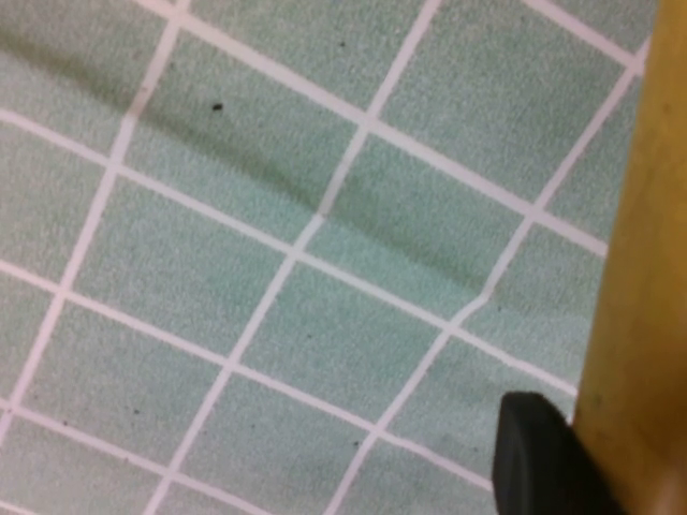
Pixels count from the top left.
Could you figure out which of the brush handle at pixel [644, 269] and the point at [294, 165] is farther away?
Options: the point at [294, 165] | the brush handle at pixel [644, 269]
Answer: the point at [294, 165]
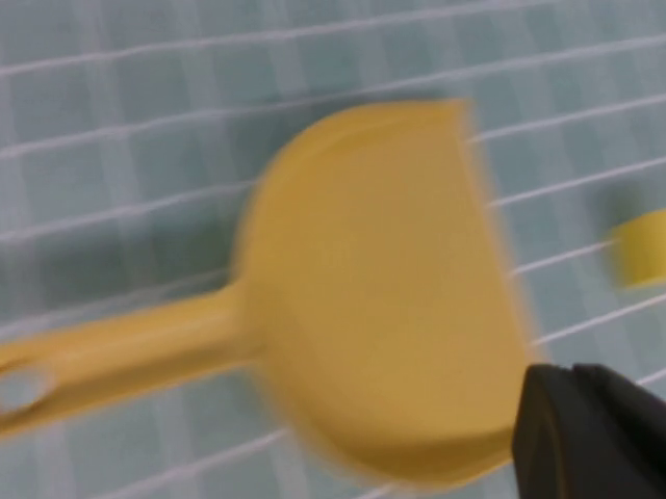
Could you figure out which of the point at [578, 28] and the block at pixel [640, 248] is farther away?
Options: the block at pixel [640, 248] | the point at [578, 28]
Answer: the point at [578, 28]
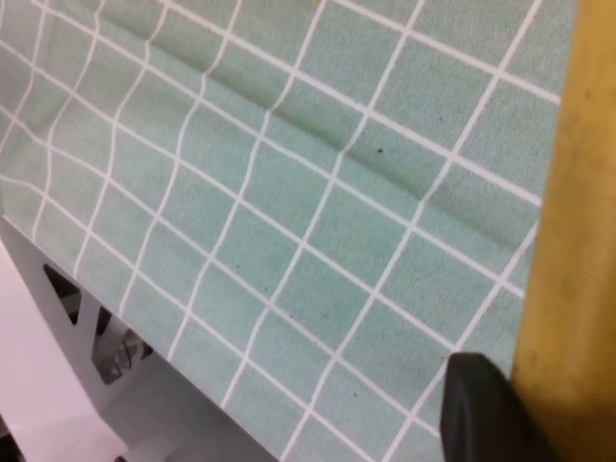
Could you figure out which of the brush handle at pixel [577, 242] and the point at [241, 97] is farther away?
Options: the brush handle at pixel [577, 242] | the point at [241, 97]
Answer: the point at [241, 97]
